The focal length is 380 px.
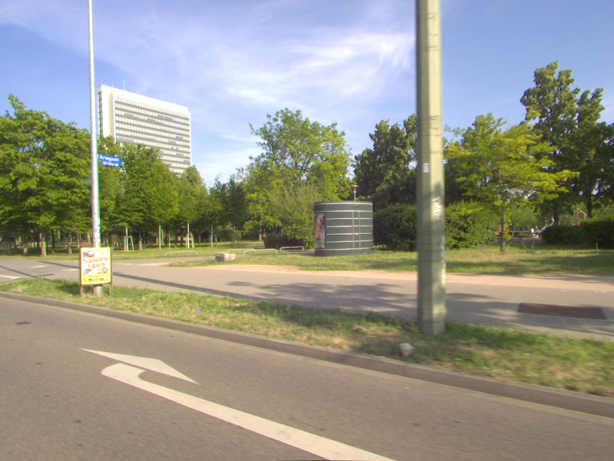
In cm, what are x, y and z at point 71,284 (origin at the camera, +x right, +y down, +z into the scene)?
(-680, 149, 1114)

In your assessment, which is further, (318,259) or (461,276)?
(318,259)

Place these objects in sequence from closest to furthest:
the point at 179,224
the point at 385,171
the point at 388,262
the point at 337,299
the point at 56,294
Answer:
the point at 337,299
the point at 56,294
the point at 388,262
the point at 179,224
the point at 385,171

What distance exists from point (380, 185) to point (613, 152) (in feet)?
73.7

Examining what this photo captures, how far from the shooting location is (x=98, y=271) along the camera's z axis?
9.43m

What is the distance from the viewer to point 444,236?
17.4 feet

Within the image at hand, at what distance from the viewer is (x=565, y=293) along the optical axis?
7.68 metres

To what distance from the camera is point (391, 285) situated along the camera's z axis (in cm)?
944

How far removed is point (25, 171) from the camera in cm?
2429

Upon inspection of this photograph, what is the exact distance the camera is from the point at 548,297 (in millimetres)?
7385

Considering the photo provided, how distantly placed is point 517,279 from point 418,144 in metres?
6.78

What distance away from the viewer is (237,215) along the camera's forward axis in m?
40.9

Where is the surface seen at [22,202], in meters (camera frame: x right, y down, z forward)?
(-18.38, -1.74, 25.13)

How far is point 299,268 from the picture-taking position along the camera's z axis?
14449 millimetres

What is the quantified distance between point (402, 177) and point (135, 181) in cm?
2668

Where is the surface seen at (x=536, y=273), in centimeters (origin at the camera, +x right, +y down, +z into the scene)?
(687, 124, 1097)

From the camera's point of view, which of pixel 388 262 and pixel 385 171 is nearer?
pixel 388 262

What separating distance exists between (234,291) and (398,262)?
26.1 feet

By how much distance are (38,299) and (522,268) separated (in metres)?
13.9

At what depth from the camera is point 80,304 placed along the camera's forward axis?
8.10 metres

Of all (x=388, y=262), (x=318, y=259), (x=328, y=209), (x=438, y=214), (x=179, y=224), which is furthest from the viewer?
(x=179, y=224)

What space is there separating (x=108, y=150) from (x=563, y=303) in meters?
30.1
